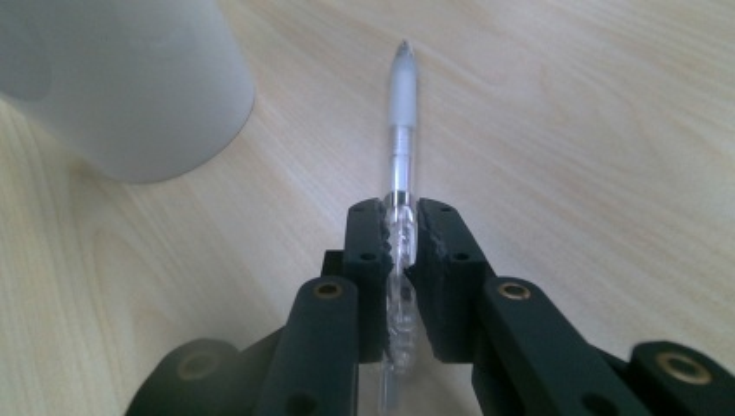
Q: In this picture, how far from the camera is the spot at (78, 345)? Round it. Reply in plain English.
A: Roughly 0.13 meters.
Q: Is the spot at (271, 247) more remote from the camera than the spot at (406, 44)? Answer yes or no.
A: no
Q: What's the camera depth reading for the spot at (326, 45)? Round it. Reply in plain English.
A: Roughly 0.19 meters from the viewpoint.
Q: Find the distance between the spot at (186, 174) and the camera. Round it. Reply in plain English.
A: 0.16 meters, roughly.
